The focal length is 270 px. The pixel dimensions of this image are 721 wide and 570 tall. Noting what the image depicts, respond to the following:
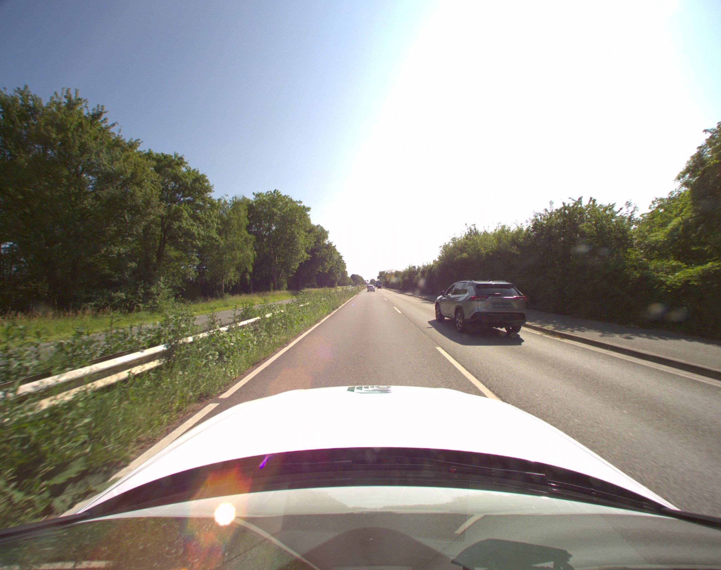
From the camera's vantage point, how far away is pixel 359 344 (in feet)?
22.2

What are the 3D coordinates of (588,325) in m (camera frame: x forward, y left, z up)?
(8.85, -7.31, -1.35)

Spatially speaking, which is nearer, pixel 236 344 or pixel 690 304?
pixel 236 344

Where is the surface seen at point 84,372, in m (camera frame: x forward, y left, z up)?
(2.82, 2.94, -0.92)

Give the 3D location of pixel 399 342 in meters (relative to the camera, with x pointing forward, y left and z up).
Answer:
(7.11, -0.89, -1.53)

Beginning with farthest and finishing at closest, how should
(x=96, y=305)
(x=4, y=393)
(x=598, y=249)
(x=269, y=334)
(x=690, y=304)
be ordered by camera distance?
(x=96, y=305)
(x=598, y=249)
(x=690, y=304)
(x=269, y=334)
(x=4, y=393)

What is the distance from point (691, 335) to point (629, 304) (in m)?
2.00

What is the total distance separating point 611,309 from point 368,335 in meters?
8.53

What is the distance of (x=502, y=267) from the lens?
17.9 metres

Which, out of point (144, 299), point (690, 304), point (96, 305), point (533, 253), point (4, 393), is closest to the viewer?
point (4, 393)

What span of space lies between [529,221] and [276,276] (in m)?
41.2

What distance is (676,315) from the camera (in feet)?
24.7

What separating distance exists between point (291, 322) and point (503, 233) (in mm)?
15707

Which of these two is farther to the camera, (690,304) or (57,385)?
(690,304)

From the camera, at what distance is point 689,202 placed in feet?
28.5

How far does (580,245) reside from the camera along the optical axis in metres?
11.6

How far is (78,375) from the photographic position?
278cm

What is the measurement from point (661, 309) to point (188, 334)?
12.2 m

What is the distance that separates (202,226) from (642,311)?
27.4 m

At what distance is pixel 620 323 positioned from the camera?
348 inches

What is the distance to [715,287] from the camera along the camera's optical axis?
21.8ft

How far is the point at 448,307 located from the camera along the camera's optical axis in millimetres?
9704

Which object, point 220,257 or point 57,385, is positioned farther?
point 220,257
